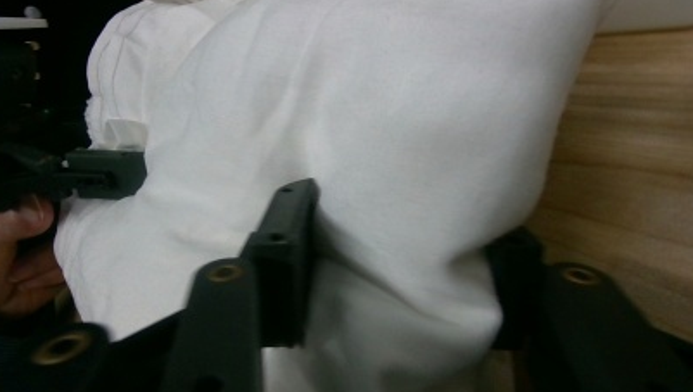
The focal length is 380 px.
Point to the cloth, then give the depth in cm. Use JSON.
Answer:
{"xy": [391, 275], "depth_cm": 8.1}

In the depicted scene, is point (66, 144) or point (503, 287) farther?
point (66, 144)

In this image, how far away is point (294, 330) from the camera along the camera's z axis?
0.076 m

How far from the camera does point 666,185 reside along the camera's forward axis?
0.086 m

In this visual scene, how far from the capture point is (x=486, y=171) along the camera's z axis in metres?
0.072

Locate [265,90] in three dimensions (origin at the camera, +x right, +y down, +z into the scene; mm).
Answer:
(-25, -33, 116)

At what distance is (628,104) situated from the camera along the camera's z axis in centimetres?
9.8

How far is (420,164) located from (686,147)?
64mm

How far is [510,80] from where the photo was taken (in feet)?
0.224

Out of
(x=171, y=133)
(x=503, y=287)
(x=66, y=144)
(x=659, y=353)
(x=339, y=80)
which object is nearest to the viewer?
(x=659, y=353)

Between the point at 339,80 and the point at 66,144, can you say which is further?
the point at 66,144

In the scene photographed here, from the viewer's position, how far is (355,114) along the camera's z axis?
3.49 inches

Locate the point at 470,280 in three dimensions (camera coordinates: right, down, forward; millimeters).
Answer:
(25, 17, 76)

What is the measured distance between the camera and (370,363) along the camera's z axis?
0.077 metres

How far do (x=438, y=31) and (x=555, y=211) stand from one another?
57 millimetres

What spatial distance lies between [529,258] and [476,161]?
21mm

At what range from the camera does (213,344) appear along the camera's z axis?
0.052m

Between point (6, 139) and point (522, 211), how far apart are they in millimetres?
251
